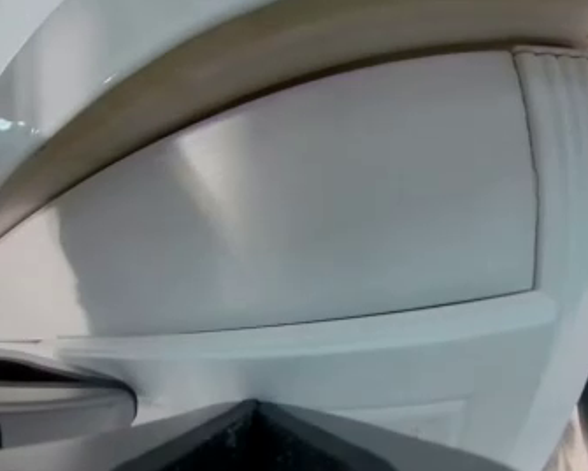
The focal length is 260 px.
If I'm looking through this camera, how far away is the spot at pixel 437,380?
90 millimeters.
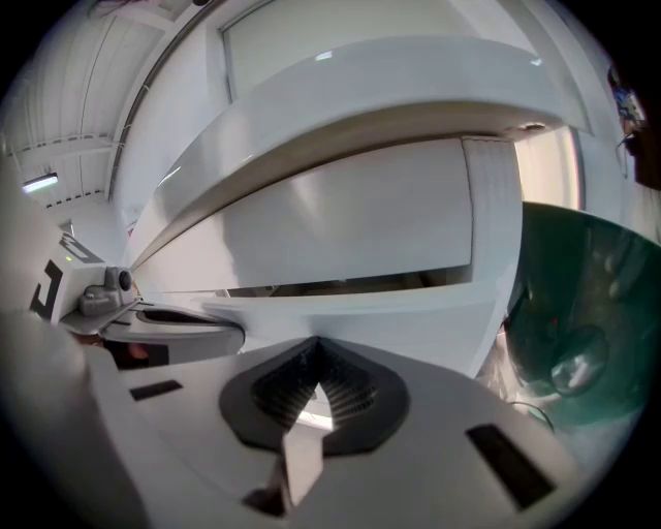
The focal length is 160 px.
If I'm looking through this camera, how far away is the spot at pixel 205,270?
167 millimeters.
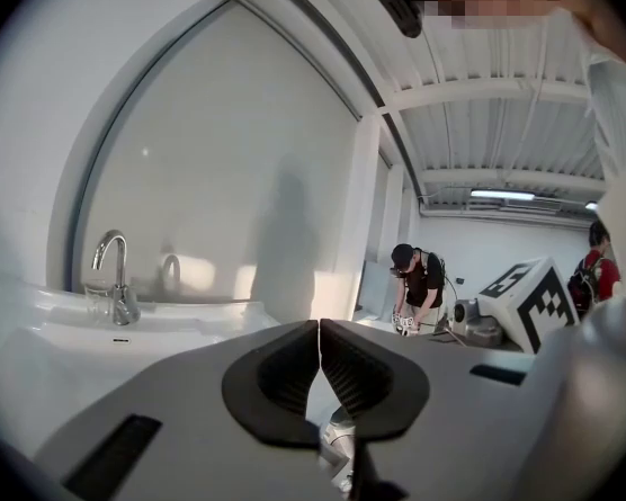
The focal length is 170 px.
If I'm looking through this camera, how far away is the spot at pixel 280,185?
922 millimeters.
